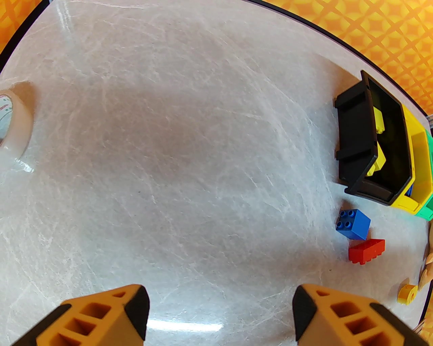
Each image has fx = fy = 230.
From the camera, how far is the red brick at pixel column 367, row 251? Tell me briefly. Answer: 10.0 inches.
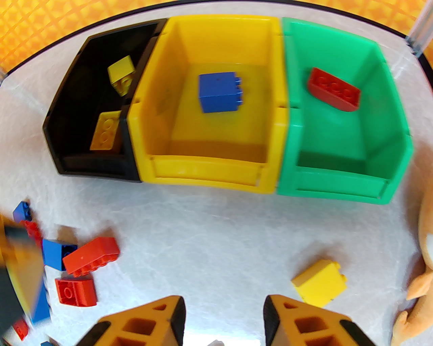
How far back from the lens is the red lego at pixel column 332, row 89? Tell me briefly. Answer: 8.4 inches.
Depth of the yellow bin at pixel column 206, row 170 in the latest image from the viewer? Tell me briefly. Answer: Around 7.4 inches.
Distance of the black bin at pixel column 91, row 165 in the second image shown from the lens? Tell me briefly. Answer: The depth is 8.0 inches.
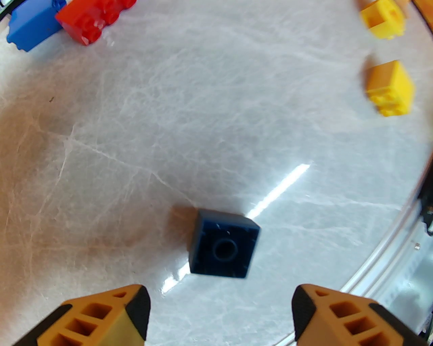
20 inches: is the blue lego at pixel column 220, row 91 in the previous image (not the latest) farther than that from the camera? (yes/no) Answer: no
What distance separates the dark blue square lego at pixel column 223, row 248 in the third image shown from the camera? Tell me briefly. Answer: 4.6 inches, roughly.
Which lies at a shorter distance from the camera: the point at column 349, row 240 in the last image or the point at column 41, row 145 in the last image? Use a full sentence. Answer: The point at column 41, row 145 in the last image is nearer the lens.
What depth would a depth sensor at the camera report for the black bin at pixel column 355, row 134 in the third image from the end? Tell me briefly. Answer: 10.4 inches or so.
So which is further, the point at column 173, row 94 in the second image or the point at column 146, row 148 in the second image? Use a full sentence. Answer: The point at column 173, row 94 in the second image is more distant.
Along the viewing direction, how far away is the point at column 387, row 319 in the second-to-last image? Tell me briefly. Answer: I'd estimate 6.8 inches.
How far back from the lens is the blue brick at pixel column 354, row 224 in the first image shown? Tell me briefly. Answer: Maybe 9.9 inches.
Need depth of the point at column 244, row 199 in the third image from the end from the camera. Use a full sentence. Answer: The camera is 9.9 inches from the point at column 244, row 199 in the third image from the end.
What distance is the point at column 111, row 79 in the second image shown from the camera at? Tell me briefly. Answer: Somewhere near 9.2 inches.
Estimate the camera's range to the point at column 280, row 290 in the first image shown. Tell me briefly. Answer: Estimated at 9.7 inches.
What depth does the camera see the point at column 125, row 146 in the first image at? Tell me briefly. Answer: Depth: 8.9 inches.
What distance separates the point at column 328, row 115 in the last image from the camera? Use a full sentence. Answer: The point at column 328, row 115 in the last image sits about 5.5 inches away.
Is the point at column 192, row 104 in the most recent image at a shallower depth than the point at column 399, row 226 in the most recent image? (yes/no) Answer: yes
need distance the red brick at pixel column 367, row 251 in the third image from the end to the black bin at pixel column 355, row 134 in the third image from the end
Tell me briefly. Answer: It comes to 6.5 inches.
